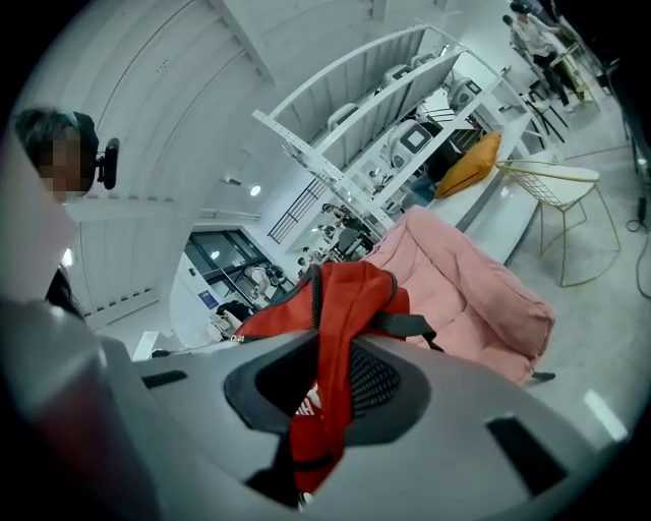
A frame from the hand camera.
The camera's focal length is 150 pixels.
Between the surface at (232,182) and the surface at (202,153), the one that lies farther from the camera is the surface at (232,182).
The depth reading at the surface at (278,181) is 5.85 m.
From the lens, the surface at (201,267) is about 3.61 m away.
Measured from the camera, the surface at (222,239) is 5.03 m away.
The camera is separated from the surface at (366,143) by 1.12 m.
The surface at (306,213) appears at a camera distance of 6.00 m.
